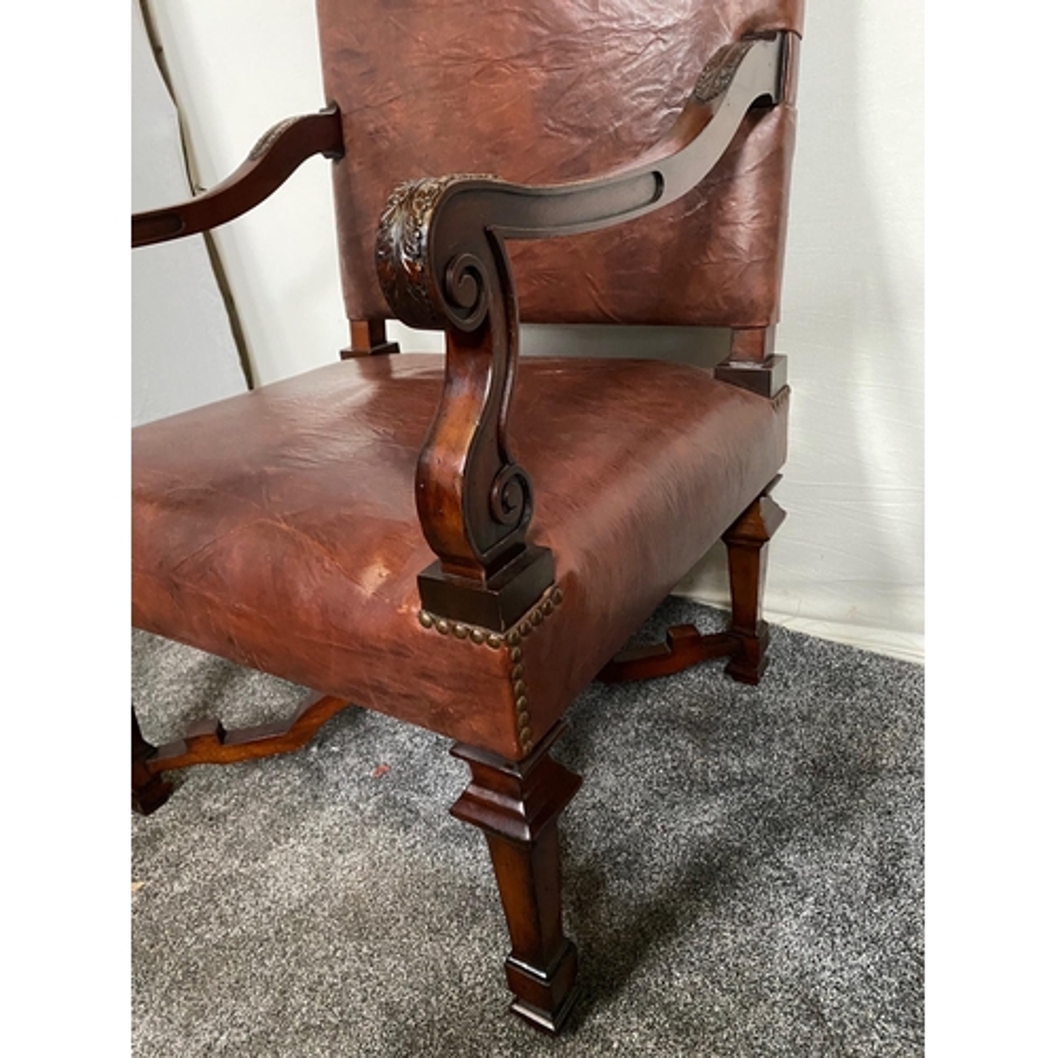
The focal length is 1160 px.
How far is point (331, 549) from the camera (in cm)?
107.3
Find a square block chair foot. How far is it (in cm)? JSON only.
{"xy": [527, 870], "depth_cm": 113.6}
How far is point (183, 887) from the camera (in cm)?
150.8
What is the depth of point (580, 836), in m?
1.500
